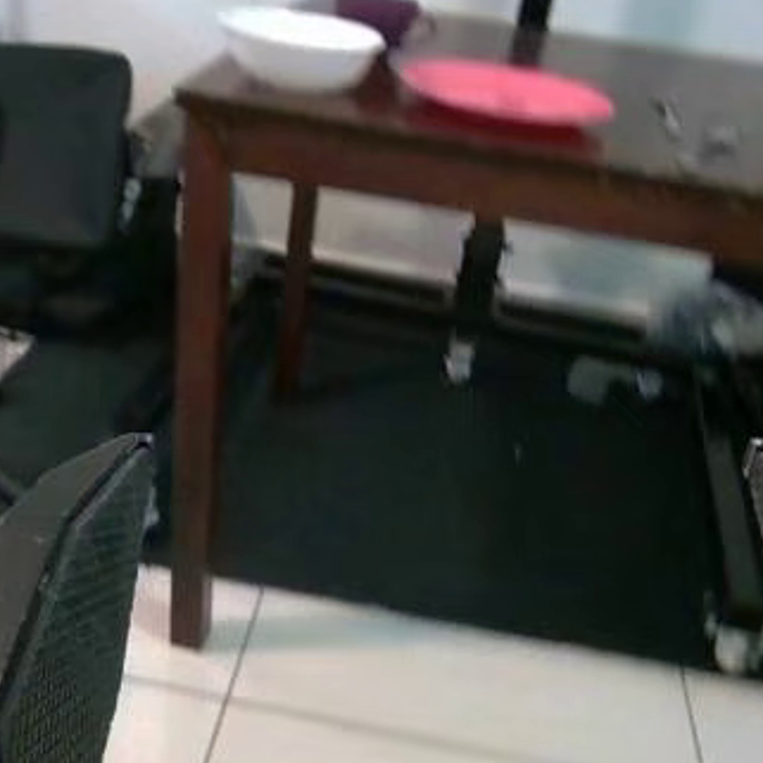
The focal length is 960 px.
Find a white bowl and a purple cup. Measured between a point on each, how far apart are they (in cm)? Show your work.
White bowl: pixel (298, 46), depth: about 83.7 cm
Purple cup: pixel (381, 15), depth: about 96.6 cm
Gap in the image plane: about 10.6 cm
Depth gap = 96.6 - 83.7 = 12.9 cm
Distance = sqrt(gap in the image plane^2 + depth gap^2) = sqrt(10.6^2 + 12.9^2) = 16.7 cm
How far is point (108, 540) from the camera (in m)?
0.097
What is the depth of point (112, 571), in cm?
9.8
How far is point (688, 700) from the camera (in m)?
1.127
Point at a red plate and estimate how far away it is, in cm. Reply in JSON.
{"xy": [502, 89], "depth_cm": 93.4}
